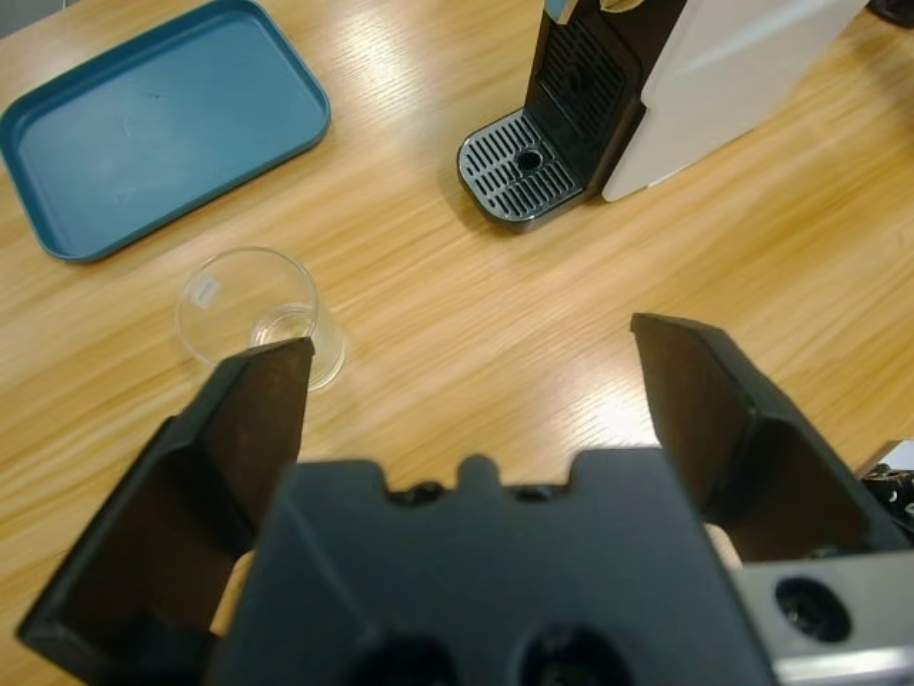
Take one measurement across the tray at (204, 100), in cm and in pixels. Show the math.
Physical span ~ 24.1 cm
Opposite edges: (22, 198), (295, 53)
Span in the image = sqrt((295 - 22)**2 + (198 - 53)**2) = 309 px
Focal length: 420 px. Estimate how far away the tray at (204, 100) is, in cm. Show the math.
Depth = focal length * physical span / span in the image = 420 * 24.1 / 309 = 32.8 cm
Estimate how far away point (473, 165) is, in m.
0.318
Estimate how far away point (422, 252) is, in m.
0.327
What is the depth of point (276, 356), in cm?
10.2
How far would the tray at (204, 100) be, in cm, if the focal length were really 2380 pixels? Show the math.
Depth = focal length * physical span / span in the image = 2380 * 24.1 / 309 = 185.6 cm
